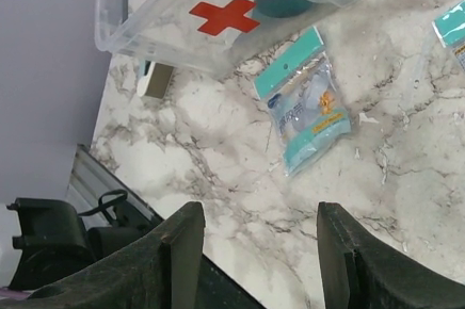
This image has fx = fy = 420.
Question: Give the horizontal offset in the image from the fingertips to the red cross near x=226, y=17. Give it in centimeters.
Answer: left 3.1 centimeters

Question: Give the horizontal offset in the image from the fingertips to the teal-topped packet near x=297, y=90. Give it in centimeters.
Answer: right 2.4 centimeters

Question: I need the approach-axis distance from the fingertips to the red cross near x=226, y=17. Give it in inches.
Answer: approximately 8.4 inches

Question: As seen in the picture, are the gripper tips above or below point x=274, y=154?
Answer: below

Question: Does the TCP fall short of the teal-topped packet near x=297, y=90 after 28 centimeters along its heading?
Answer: no

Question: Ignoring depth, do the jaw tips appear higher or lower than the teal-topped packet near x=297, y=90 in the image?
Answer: lower

